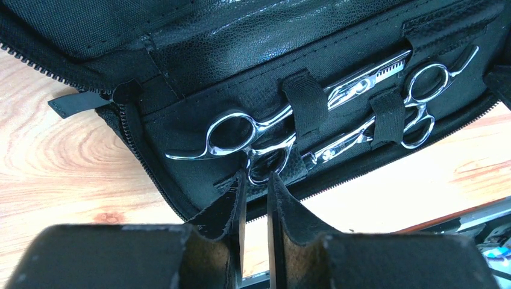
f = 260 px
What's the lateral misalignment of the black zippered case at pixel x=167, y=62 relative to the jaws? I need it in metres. 0.035 m left.
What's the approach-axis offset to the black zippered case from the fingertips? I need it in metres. Approx. 0.011 m.
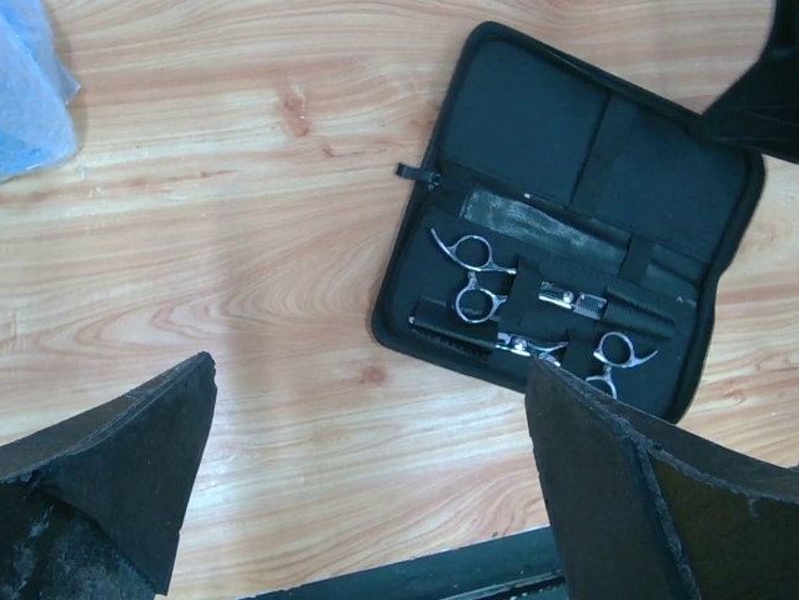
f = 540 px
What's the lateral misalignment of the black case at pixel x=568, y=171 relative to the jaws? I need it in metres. 0.129 m right.
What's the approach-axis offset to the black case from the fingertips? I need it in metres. Approx. 0.212 m.
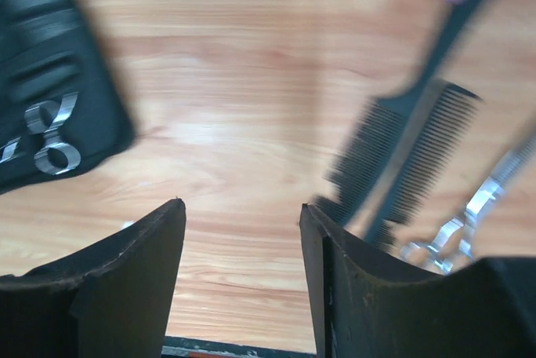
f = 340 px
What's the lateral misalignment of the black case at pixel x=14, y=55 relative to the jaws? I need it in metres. 0.171 m left.
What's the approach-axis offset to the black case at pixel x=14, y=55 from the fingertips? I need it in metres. Approx. 0.138 m.
